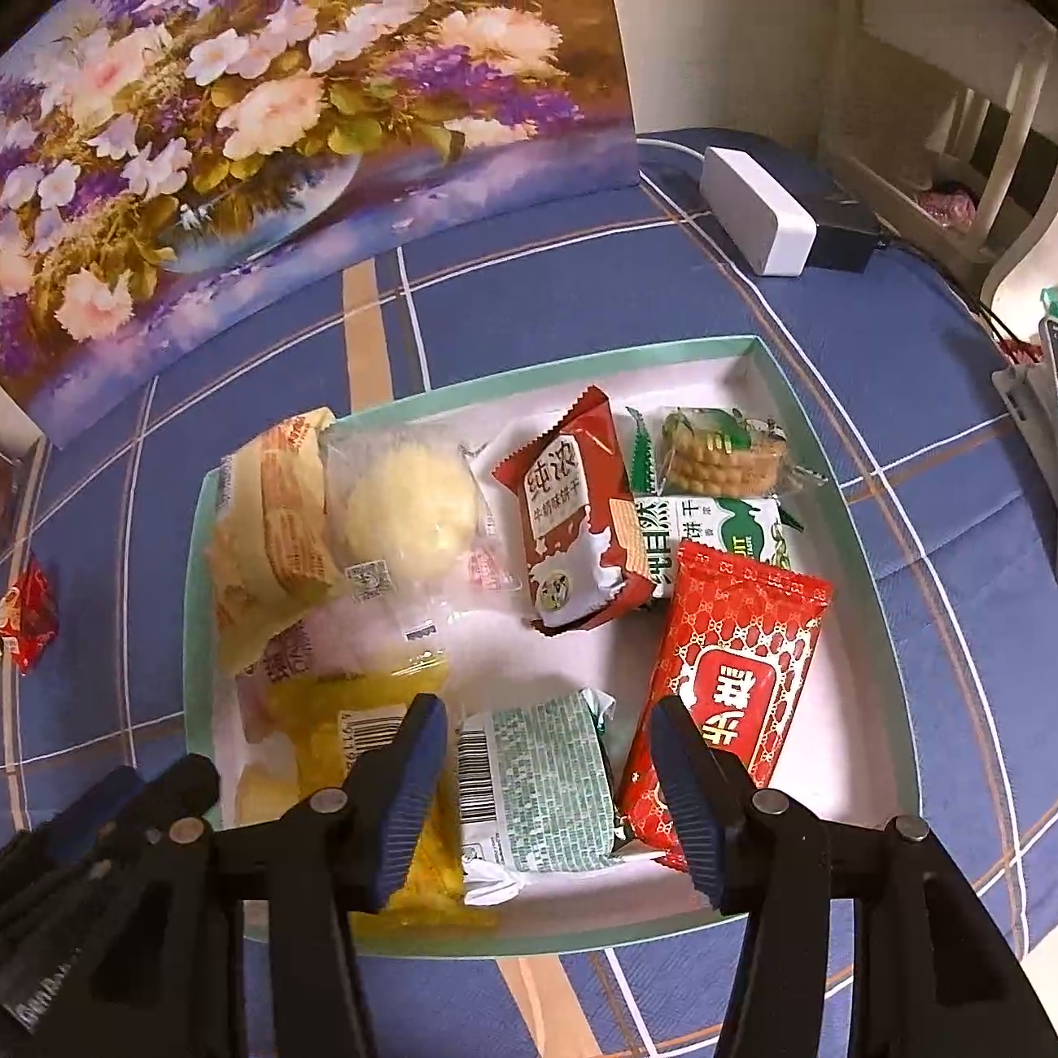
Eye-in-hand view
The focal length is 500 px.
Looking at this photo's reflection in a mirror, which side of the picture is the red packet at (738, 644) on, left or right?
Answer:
left
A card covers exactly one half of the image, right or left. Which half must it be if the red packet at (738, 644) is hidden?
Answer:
right
